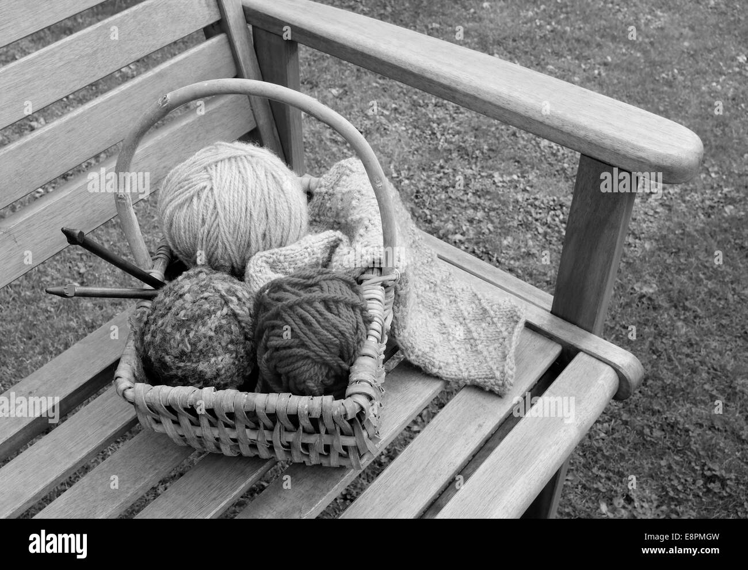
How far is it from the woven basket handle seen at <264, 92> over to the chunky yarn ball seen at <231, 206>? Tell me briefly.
Close to 4.6 inches.

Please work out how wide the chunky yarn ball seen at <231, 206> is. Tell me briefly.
Just about 5.7 inches.

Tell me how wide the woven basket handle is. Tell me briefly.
My estimate is 9.3 inches.

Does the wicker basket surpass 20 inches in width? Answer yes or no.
no

